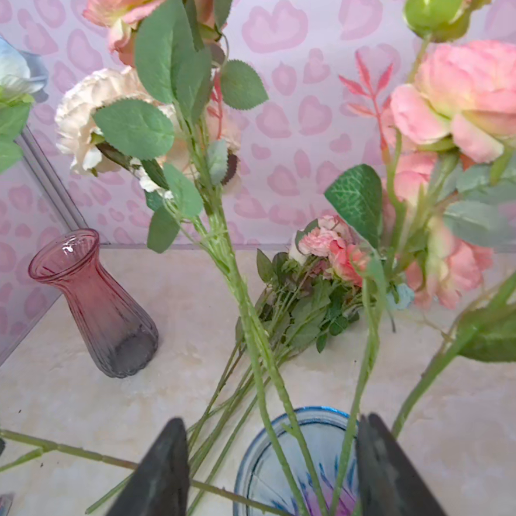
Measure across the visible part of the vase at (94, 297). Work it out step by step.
Real span ≈ 22.6 cm
Edge pixels: (53, 241), (145, 364)
Span in the image = √((145 − 53)² + (364 − 241)²) = 154 px
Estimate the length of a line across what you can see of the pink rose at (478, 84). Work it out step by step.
Real span ≈ 4.3 cm
Edge pixels: (459, 148), (492, 41)
Span in the image = √((492 − 459)² + (148 − 41)²) = 112 px
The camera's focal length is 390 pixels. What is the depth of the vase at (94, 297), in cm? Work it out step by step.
Distance from the camera = focal length × real span / span in the image = 390 × 22.6 / 154 = 57.2 cm
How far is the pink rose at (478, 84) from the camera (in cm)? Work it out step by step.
Distance from the camera = focal length × real span / span in the image = 390 × 4.3 / 112 = 15.0 cm
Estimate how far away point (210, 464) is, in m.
0.488
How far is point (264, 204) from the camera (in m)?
0.763
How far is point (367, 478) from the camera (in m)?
0.083
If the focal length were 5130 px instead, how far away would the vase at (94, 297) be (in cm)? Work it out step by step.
Distance from the camera = focal length × real span / span in the image = 5130 × 22.6 / 154 = 752.8 cm
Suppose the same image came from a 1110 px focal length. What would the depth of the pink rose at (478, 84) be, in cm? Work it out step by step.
Distance from the camera = focal length × real span / span in the image = 1110 × 4.3 / 112 = 42.6 cm
